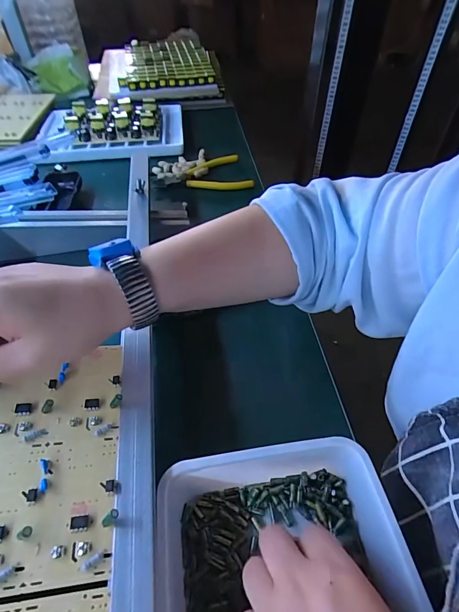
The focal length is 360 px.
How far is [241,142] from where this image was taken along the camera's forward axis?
2.147 ft

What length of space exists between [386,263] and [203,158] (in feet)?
1.486

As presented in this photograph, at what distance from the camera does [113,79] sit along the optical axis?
0.797 meters

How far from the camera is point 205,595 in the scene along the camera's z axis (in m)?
0.233

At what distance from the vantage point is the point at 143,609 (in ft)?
0.619

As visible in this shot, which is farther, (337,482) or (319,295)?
(319,295)

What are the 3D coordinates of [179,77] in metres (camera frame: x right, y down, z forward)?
(-0.108, -0.492, 0.785)

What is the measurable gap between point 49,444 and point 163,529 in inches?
3.48

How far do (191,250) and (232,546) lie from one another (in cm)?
20.6

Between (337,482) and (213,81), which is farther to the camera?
(213,81)

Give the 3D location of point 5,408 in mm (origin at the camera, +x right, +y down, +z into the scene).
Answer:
(-148, 68, 241)

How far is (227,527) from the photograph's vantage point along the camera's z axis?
0.258 meters

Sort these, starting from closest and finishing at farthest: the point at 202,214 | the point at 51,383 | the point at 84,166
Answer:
the point at 51,383 → the point at 202,214 → the point at 84,166

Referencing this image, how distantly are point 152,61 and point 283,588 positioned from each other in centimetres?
99.9

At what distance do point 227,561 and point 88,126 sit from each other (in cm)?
68.5

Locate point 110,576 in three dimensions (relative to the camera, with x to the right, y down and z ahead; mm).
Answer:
(-63, 143, 192)

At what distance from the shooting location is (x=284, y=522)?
26.3 centimetres

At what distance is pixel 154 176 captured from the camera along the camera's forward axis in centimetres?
58.5

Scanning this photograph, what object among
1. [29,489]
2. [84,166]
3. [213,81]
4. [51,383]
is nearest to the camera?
[29,489]

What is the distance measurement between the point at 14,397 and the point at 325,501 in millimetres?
231

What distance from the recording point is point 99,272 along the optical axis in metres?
0.240

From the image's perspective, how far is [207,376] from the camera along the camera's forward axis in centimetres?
37.8
